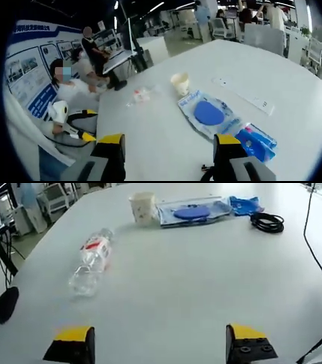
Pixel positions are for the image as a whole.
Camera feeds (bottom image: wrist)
### What gripper opening do I need for the paper cup at column 142, row 207?
Around 0.064m, I'd say.

### From this vantage point, how far off is the blue packet at column 244, row 204?
About 0.453m from the camera.

